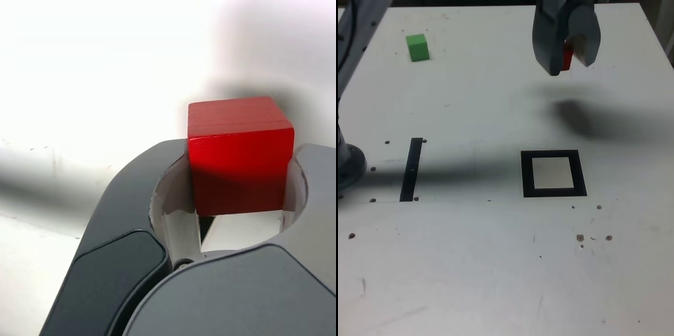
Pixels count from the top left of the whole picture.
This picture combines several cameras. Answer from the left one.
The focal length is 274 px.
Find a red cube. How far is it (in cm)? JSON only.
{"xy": [240, 155], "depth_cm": 10.3}
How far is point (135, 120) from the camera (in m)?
0.236
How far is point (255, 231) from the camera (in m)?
0.298
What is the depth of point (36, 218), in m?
0.338
